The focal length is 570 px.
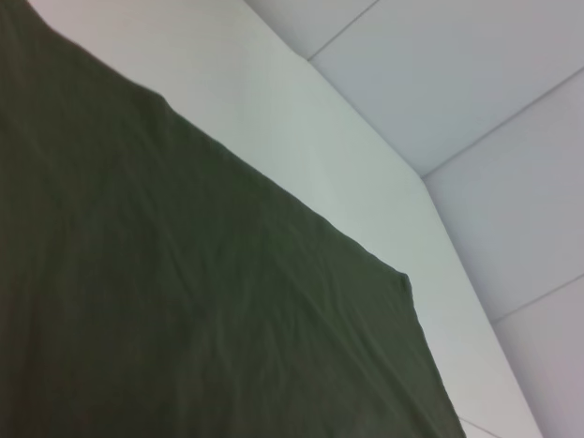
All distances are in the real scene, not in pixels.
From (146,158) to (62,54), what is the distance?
83 millimetres

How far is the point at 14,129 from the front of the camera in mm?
301

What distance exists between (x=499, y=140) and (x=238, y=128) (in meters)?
0.680

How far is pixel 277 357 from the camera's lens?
38.0 centimetres

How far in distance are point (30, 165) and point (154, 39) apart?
247mm

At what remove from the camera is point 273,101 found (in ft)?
2.202

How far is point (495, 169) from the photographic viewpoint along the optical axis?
1.049 metres

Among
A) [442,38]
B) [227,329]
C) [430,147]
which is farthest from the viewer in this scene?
[430,147]

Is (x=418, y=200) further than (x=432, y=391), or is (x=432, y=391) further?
(x=418, y=200)

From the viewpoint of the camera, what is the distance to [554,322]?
0.884 m

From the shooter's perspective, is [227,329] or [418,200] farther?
[418,200]

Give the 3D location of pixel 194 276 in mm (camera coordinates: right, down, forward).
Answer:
(-61, 36, 357)

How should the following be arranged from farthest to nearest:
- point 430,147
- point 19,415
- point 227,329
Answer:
point 430,147
point 227,329
point 19,415

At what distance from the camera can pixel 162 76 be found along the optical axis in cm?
47.9

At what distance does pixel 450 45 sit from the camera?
3.061 ft

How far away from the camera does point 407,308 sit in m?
0.628

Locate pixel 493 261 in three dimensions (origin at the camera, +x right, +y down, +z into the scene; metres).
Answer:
(0.345, 0.072, 0.987)

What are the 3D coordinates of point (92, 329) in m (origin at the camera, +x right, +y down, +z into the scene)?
(-0.094, 0.052, 0.268)

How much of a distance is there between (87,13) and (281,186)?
8.77 inches

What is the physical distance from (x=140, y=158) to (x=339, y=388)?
0.218 meters

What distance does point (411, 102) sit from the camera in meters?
1.007

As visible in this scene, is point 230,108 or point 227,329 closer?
point 227,329

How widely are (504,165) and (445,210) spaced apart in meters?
0.130
